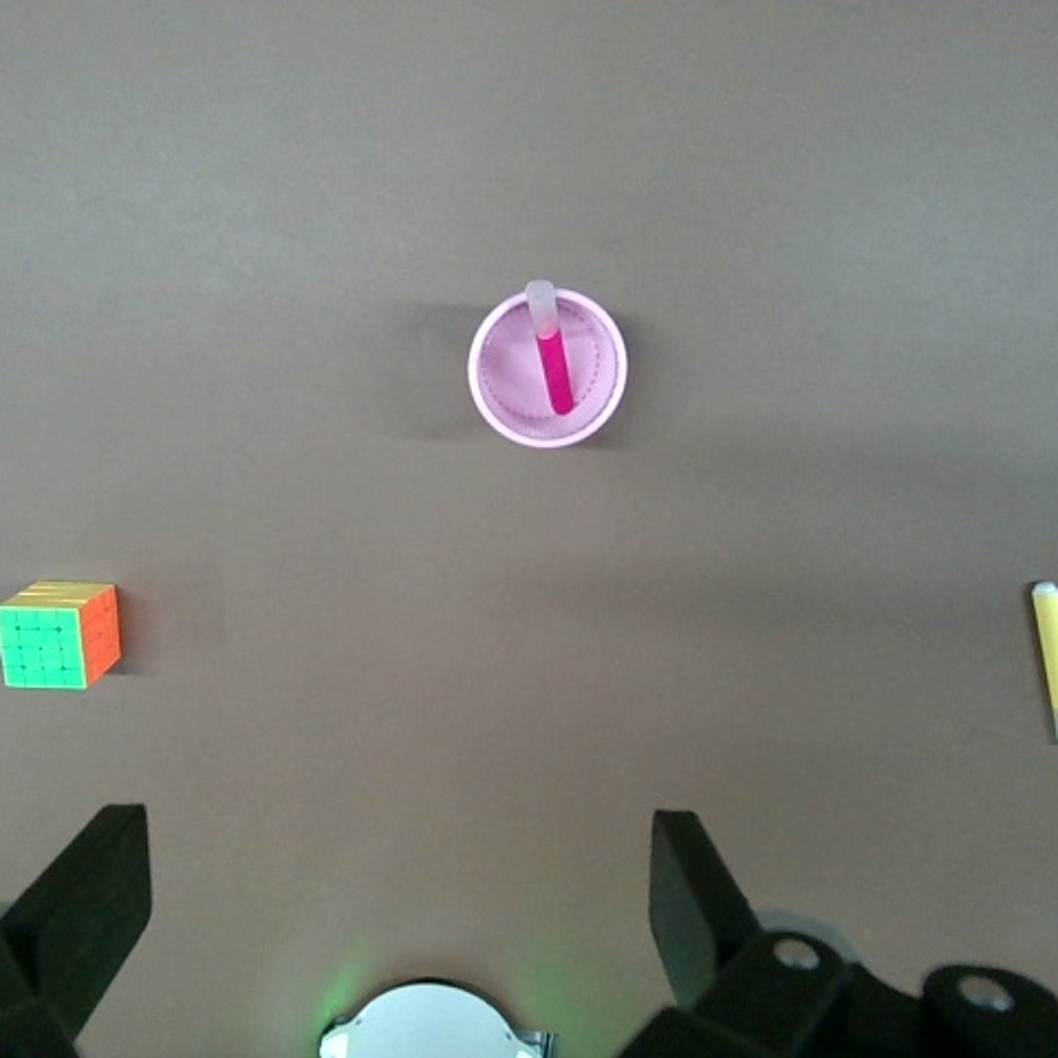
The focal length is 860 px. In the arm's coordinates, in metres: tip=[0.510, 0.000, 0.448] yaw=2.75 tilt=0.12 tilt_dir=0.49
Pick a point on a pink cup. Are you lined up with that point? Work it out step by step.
Pink cup: pixel (503, 364)
Where the gripper would land: (486, 513)
Offset right in the picture ≈ 0.014 m
Offset up in the picture ≈ 0.103 m
Picture right, in the arm's axes = (cos(yaw), sin(yaw)) = (cos(2.75), sin(2.75)) = (-0.924, 0.382)
Picture up, in the arm's axes = (-sin(yaw), cos(yaw)) = (-0.382, -0.924)
Move = offset right × picture right + offset up × picture up = 0.014 × (-0.924, 0.382) + 0.103 × (-0.382, -0.924) = (-0.052, -0.090) m
Goal = tip + move = (0.510, 0.000) + (-0.052, -0.090) = (0.458, -0.090) m
Distance to move = √((-0.052)² + (-0.090)²) = 0.104 m
Lined up (within 0.02 m)? 0.104 ≥ 0.02, so no
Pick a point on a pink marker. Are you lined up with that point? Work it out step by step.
Pink marker: pixel (538, 292)
Where the gripper would land: (486, 513)
Offset right in the picture ≈ 0.036 m
Offset up in the picture ≈ 0.139 m
Picture right, in the arm's axes = (cos(yaw), sin(yaw)) = (cos(2.75), sin(2.75)) = (-0.924, 0.382)
Picture up, in the arm's axes = (-sin(yaw), cos(yaw)) = (-0.382, -0.924)
Move = offset right × picture right + offset up × picture up = 0.036 × (-0.924, 0.382) + 0.139 × (-0.382, -0.924) = (-0.086, -0.115) m
Goal = tip + move = (0.510, 0.000) + (-0.086, -0.115) = (0.424, -0.115) m
Distance to move = √((-0.086)² + (-0.115)²) = 0.144 m
Lined up (within 0.02 m)? 0.144 ≥ 0.02, so no
